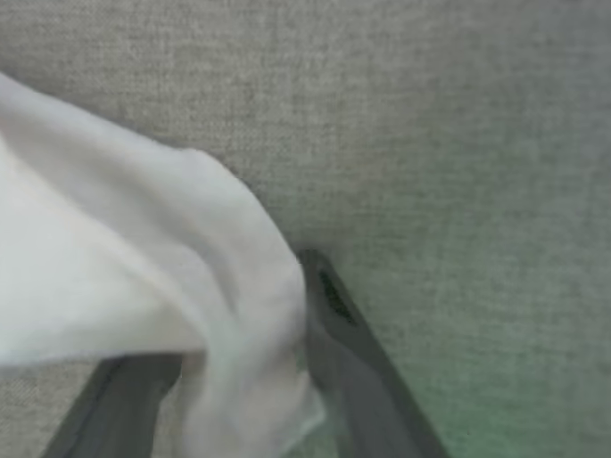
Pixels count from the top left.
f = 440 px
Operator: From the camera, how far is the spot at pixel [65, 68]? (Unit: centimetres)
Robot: Depth: 8.7 centimetres.
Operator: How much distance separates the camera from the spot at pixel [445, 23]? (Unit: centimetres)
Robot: 8.6 centimetres or so.
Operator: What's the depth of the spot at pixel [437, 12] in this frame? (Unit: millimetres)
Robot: It's roughly 86 millimetres from the lens.
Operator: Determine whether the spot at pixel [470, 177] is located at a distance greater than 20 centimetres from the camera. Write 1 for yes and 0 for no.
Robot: 0
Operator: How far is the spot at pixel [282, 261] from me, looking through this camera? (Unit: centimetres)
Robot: That's 8.8 centimetres.
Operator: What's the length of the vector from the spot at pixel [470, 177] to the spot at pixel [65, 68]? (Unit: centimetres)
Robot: About 8.6 centimetres, straight-line.
